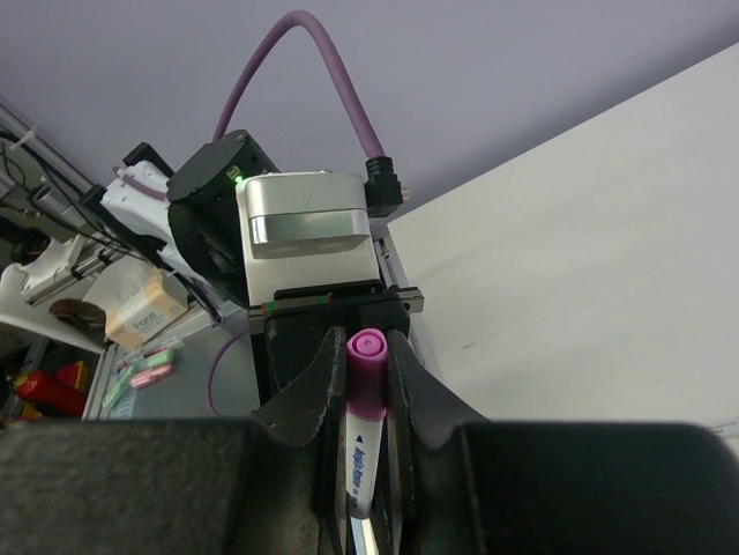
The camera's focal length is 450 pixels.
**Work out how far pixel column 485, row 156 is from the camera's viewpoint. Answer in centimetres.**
Pixel column 485, row 156 sits about 73.7 cm away.

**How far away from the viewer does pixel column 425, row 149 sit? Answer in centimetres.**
About 70.7 cm.

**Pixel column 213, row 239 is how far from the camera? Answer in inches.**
It's 9.5 in away.

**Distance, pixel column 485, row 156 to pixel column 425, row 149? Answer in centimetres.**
Best guess: 10.6 cm.

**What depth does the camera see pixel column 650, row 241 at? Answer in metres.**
About 0.515 m.

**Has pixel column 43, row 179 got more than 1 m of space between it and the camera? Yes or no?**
no

